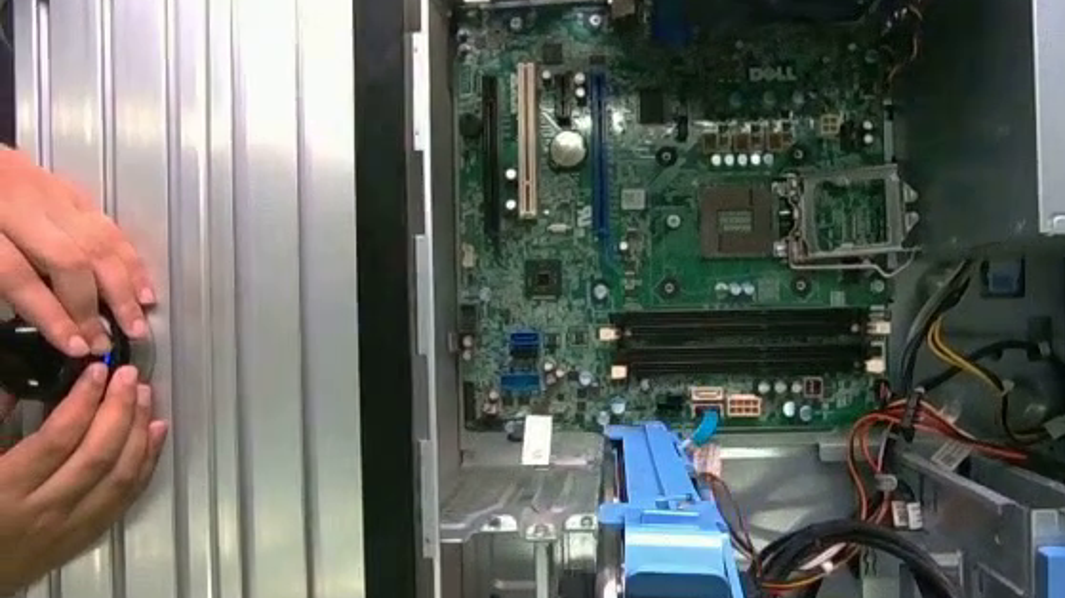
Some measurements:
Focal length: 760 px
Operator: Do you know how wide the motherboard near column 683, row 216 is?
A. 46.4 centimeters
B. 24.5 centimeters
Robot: B
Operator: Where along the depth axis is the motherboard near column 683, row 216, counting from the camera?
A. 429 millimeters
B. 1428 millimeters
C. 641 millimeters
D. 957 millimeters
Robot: A
